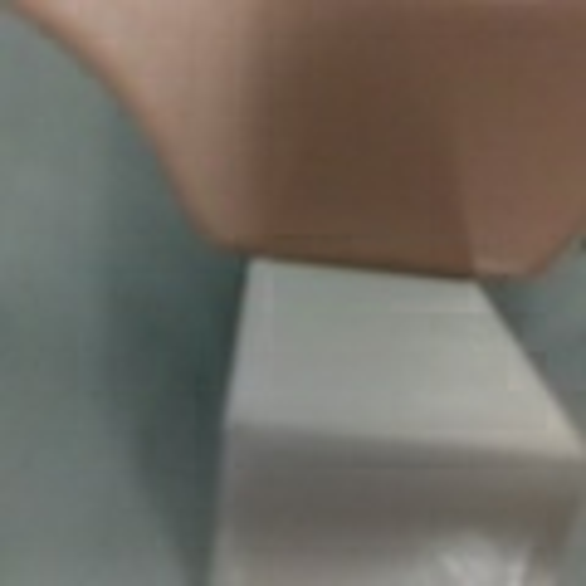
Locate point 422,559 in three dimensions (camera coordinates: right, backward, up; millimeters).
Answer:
(6, -40, -13)

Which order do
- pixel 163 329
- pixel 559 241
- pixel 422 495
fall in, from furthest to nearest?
1. pixel 163 329
2. pixel 559 241
3. pixel 422 495

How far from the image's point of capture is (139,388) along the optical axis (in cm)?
8.4

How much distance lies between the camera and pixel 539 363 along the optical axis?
0.276 ft

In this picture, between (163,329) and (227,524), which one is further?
(163,329)

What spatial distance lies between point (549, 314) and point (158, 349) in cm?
4.3

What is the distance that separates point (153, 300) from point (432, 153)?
37 mm

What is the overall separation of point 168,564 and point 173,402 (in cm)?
2.3

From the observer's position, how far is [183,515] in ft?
0.30

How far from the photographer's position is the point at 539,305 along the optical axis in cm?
8.1

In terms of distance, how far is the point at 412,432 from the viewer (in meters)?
0.04

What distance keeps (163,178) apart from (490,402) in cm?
4.6

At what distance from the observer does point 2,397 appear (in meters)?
0.08

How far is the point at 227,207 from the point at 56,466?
0.152ft

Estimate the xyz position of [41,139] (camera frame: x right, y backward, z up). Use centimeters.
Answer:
(-2.7, -7.3, 1.7)

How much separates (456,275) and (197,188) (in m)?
0.02

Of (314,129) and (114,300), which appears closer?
(314,129)

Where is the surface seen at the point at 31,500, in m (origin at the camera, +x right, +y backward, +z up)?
(-0.034, -0.089, -0.022)

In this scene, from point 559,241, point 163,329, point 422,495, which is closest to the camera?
point 422,495

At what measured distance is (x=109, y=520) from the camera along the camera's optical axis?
0.09 meters

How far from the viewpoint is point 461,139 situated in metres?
0.06

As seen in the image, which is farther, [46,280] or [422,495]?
[46,280]

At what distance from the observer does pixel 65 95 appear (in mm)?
71
